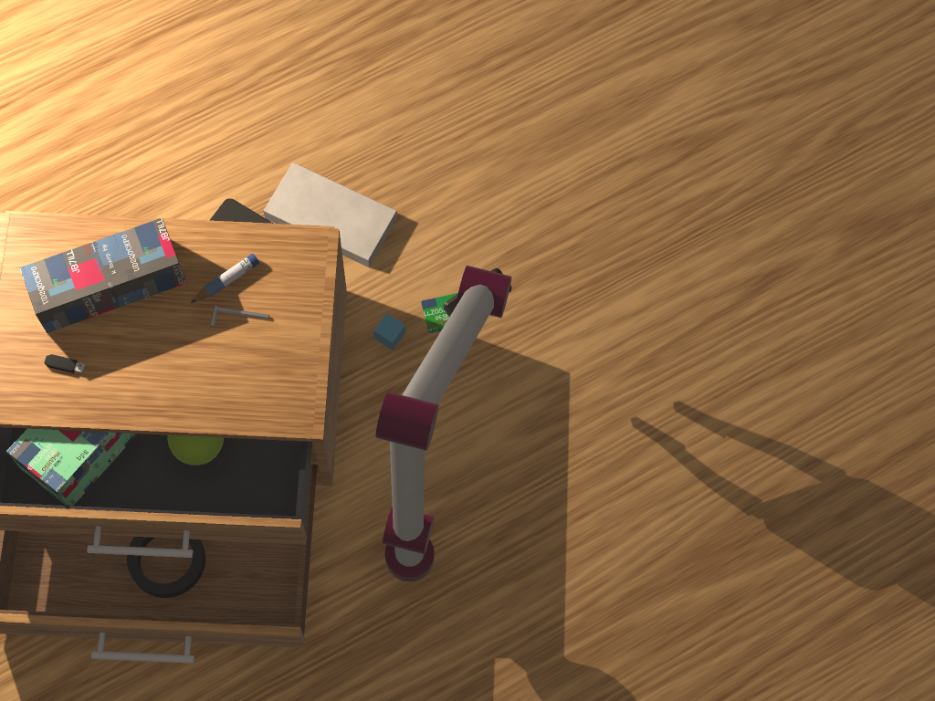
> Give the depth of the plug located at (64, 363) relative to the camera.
7.1 ft
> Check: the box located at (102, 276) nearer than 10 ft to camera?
Yes
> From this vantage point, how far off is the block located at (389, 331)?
7.9 ft
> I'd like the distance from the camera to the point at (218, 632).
7.2 ft
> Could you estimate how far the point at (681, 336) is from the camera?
8.1 ft
